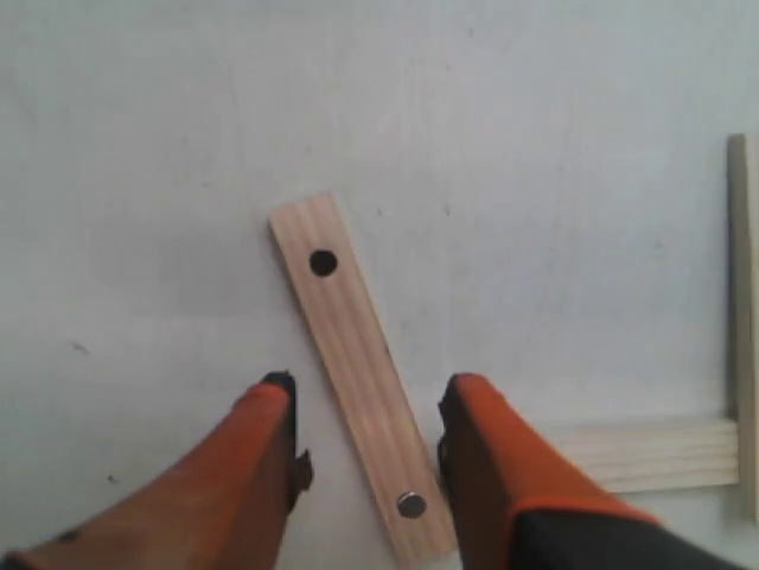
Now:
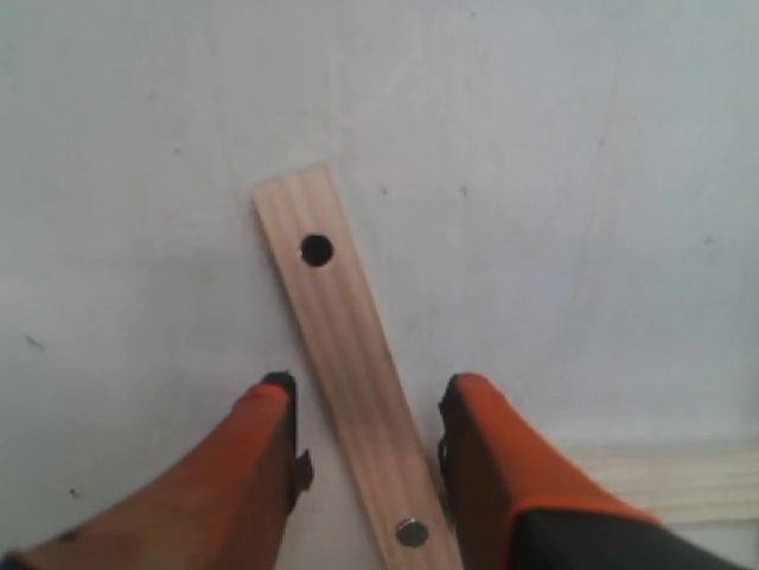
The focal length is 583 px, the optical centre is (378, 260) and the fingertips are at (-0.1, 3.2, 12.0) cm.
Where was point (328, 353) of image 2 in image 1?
[334, 350]
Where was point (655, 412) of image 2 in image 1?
[622, 394]
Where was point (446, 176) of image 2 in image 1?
[431, 198]
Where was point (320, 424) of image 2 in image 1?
[328, 412]
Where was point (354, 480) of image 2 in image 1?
[359, 459]
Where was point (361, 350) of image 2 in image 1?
[363, 347]
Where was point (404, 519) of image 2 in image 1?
[404, 493]
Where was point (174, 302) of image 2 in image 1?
[201, 310]
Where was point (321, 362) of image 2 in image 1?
[329, 358]
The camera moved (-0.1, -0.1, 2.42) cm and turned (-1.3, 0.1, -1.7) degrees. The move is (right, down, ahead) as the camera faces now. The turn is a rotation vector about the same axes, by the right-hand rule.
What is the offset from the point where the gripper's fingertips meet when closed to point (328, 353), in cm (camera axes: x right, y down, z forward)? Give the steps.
Same point in image 1: (334, 350)
Lens distortion: small
With the camera's turn undone = (334, 350) rotated by (1.3, -0.1, 1.7) degrees = (331, 335)
Parallax in y = 335 - 353 = -18 px
Pixels from centre = 335 - 260 = 75 px
Depth = (focal length * move down - pixels from centre * move ahead) / parallax = (583 * (-0.1) - 75 * 2.42) / (-18) = (-58.3 - 181.5) / (-18) = -239.8 / (-18) = 13.3 cm
Right of the camera = (x - centre x) * depth / focal length = (328 - 378) * 13.3 / 583 = -1.1 cm
Down from the camera = (y - centre y) * depth / focal length = (353 - 260) * 13.3 / 583 = 2.1 cm
From the fingertips = (right, down, depth) - fingertips = (-1.1, 2.1, 13.3) - (-0.1, 3.2, 12.0) = (-1.0, -1.1, 1.3) cm
Between the fingers? no
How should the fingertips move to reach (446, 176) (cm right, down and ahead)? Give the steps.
Same point in image 1: (431, 198)
Lens distortion: small
With the camera's turn undone = (431, 198) rotated by (1.3, -0.1, 1.7) degrees = (432, 186)
Parallax in x = 432 - 446 = -14 px
Pixels from centre = 432 - 378 = 54 px
Depth = (focal length * move right - pixels from centre * move ahead) / parallax = (583 * (-0.1) - 54 * 2.42) / (-14) = (-58.3 - 130.68) / (-14) = -188.98 / (-14) = 13.5 cm
Right of the camera = (x - centre x) * depth / focal length = (446 - 378) * 13.5 / 583 = 1.6 cm
Down from the camera = (y - centre y) * depth / focal length = (176 - 260) * 13.5 / 583 = -1.9 cm
From the fingertips = (right, down, depth) - fingertips = (1.6, -1.9, 13.5) - (-0.1, 3.2, 12.0) = (1.7, -5.1, 1.5) cm
Between the fingers? no
